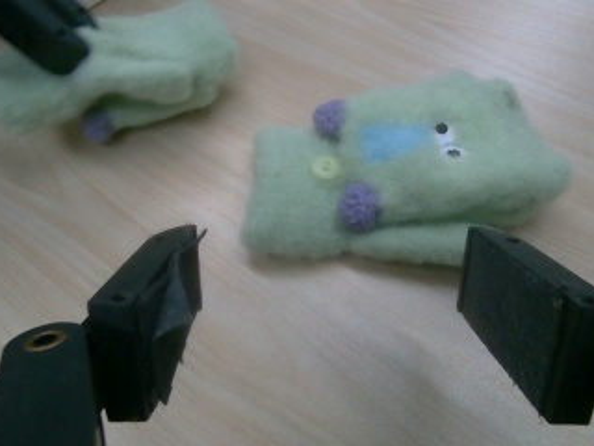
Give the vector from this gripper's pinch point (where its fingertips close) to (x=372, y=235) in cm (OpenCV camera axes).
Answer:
(1.9, -0.2, 2.8)

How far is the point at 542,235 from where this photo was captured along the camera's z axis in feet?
0.489

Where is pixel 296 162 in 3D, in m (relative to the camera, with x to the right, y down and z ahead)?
(0.000, -0.023, 0.154)

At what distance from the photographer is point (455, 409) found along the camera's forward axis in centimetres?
12.1

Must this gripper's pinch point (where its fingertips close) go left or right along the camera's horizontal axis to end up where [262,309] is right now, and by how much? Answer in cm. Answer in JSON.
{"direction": "left", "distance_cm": 2.0}

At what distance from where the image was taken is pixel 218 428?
0.123m

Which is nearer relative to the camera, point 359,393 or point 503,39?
point 359,393

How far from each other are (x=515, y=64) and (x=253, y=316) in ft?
0.570

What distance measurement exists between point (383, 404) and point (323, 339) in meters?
0.027

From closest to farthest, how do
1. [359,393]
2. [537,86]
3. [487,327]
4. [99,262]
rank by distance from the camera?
[487,327], [359,393], [99,262], [537,86]

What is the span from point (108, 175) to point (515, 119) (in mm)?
170

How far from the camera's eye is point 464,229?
0.134 meters

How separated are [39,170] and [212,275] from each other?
0.106 m

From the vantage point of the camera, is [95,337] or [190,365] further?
[190,365]

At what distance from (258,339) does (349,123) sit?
85 millimetres

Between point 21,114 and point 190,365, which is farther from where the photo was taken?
point 21,114

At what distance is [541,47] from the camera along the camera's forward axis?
0.202 meters

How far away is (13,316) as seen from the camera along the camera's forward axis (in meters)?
0.149

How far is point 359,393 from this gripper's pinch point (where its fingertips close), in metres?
0.050

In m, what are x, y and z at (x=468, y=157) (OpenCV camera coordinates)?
(0.058, -0.022, 0.137)

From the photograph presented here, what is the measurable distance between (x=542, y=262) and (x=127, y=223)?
0.149 meters

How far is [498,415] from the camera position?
119 mm

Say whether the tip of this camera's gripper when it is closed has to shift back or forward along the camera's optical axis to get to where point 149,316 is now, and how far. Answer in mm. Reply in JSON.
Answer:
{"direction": "back", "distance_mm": 44}

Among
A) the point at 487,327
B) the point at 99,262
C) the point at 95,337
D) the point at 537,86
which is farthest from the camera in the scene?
the point at 537,86

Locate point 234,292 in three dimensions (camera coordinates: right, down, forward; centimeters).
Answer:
(-2.3, 2.5, 14.7)

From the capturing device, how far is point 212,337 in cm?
13.9

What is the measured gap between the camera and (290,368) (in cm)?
13.1
